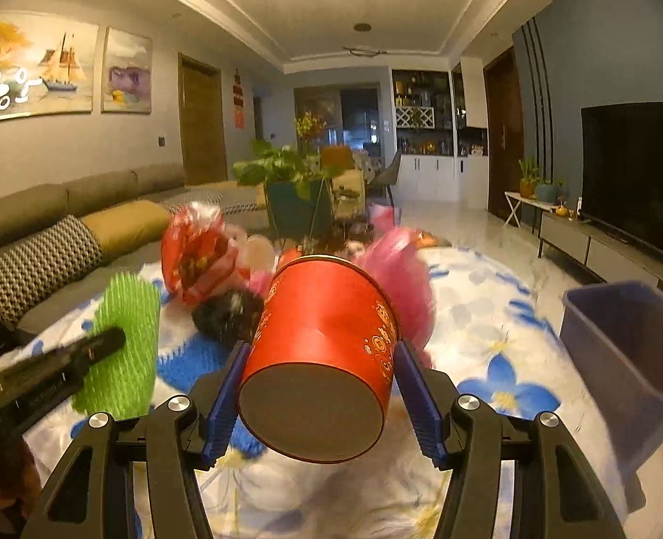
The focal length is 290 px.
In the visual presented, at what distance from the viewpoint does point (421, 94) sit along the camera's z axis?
160.66 inches

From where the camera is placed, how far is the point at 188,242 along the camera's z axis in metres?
0.312

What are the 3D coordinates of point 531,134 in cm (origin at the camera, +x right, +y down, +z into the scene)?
(216.0, -146.7, 237.7)

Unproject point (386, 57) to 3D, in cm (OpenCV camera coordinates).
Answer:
(93.9, -351.4, 386.2)

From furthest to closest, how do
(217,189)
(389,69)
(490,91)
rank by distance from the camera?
(389,69) > (490,91) > (217,189)

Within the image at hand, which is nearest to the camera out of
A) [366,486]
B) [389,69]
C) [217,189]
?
[366,486]

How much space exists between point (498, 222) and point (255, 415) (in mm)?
3693

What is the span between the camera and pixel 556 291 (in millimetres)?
1430

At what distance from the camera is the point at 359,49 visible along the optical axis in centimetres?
297.2

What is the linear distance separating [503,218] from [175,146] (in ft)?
12.692

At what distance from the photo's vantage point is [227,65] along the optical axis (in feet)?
10.021

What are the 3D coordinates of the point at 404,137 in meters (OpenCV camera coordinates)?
(1.222, -2.194, 4.435)

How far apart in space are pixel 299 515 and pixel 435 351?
0.178m

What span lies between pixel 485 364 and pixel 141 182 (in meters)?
2.267

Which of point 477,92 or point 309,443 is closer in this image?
point 309,443

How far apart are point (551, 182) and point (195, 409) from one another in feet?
9.397

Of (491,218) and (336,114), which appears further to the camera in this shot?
(336,114)

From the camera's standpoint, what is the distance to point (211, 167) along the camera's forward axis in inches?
120.94

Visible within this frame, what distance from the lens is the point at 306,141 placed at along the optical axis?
3661 millimetres

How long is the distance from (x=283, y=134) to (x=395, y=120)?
75.62 inches

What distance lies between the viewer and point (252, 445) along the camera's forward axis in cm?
18.5

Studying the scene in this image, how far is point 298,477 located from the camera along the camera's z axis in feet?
0.527

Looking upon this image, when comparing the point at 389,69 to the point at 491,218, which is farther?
the point at 389,69
